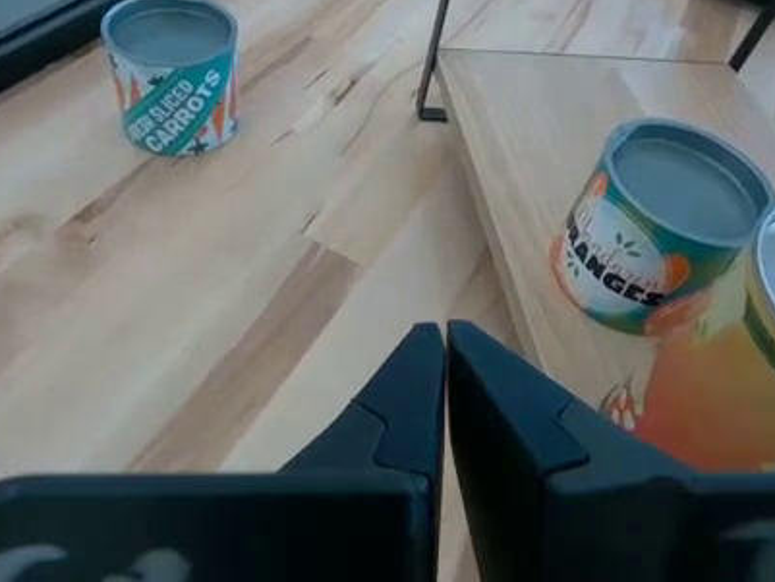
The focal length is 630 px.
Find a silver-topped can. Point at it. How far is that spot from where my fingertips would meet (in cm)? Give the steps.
Where the fingertips would meet: pixel (443, 349), depth ≈ 11.0 cm
Silver-topped can: pixel (167, 29), depth ≈ 31.6 cm
Forward = object depth − fingertip depth = 31.6 − 11.0 = 20.6 cm
Right of the fingertips ≈ -12.0 cm
Down from the fingertips ≈ -12.5 cm
Total distance = √(forward² + right² + down²) = √(20.6² + (-12.0)² + (-12.5)²) = 26.9 cm
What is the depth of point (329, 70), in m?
0.401
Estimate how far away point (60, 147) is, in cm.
32.3
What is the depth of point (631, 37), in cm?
49.2
